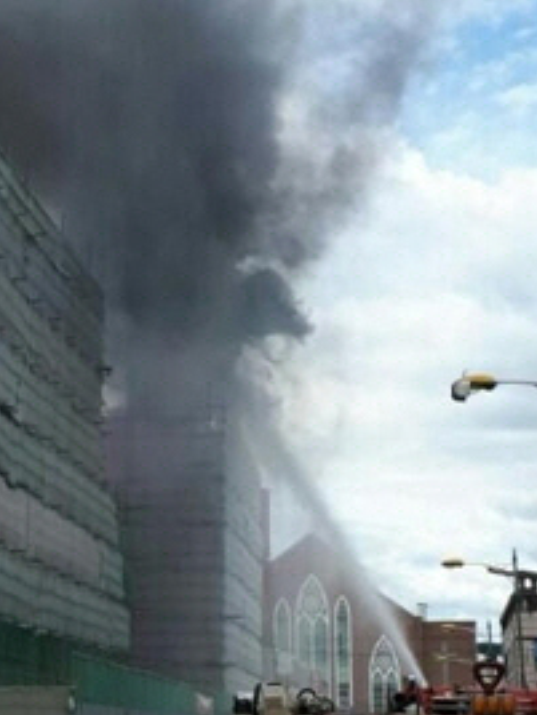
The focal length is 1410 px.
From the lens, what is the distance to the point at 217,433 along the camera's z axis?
53.8 m

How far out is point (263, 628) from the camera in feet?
221

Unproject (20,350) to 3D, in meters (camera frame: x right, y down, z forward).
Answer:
(-6.85, -0.16, 39.07)

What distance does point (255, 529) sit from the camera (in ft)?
203

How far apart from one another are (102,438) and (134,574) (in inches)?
313

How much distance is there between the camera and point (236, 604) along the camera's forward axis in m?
56.7

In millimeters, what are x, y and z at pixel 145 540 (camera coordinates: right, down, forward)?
(-4808, 7144, 54678)

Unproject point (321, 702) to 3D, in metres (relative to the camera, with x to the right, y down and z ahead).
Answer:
(1.23, 7.84, 31.41)

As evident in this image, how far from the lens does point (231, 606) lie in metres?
55.4

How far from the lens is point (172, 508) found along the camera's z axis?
54.8 metres

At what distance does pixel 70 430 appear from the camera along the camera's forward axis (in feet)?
144

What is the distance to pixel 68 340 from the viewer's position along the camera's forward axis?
44496 millimetres

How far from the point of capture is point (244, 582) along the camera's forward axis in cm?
5869
